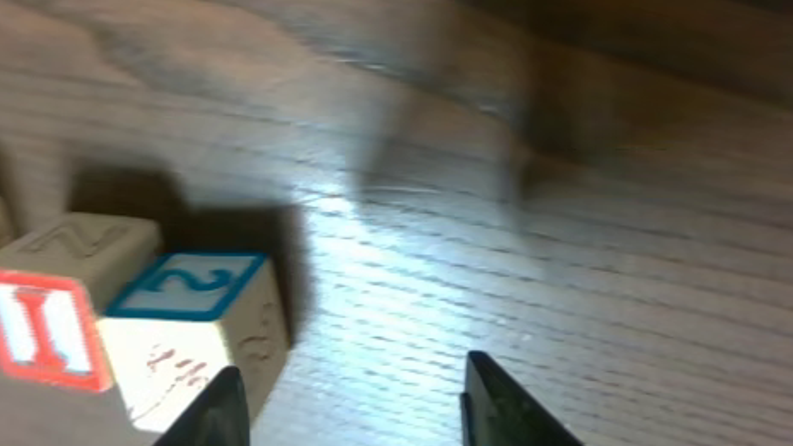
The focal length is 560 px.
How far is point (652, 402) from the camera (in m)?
0.122
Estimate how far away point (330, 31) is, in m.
0.110
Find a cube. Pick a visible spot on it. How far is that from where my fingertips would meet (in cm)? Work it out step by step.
Where the fingertips would meet: at (338, 406), depth ≈ 9.5 cm
Cube: at (192, 323), depth ≈ 11.0 cm
Forward = object depth - fingertip depth = 11.0 - 9.5 = 1.5 cm
Right of the fingertips ≈ -2.9 cm
Down from the fingertips ≈ -1.1 cm
Straight-line distance = √(forward² + right² + down²) = √(1.5² + (-2.9)² + (-1.1)²) = 3.4 cm
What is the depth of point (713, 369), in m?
0.116
